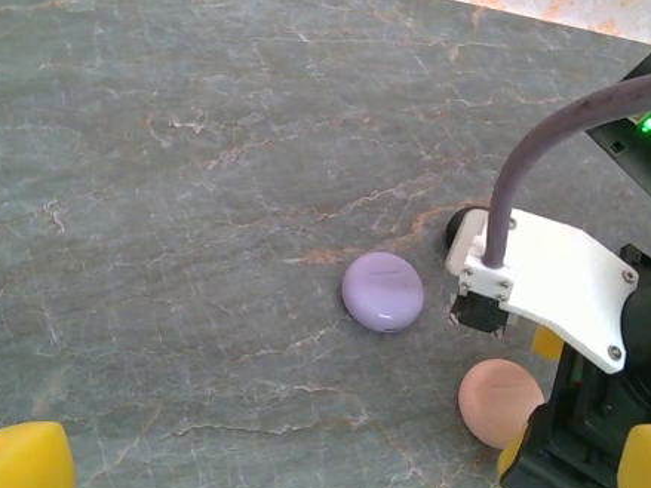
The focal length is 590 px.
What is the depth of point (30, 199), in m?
0.332
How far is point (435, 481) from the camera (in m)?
0.304
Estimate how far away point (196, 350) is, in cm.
30.9
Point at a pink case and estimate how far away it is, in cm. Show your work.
Position in the image: (501, 401)
Opposite edges: (472, 434), (520, 366)
Span in pixels = sqrt((520 - 472)^2 + (434 - 366)^2) = 83 px
True span ≈ 4.8 cm
Distance from the camera = focal length * true span / span in pixels = 590 * 4.8 / 83 = 34.1 cm
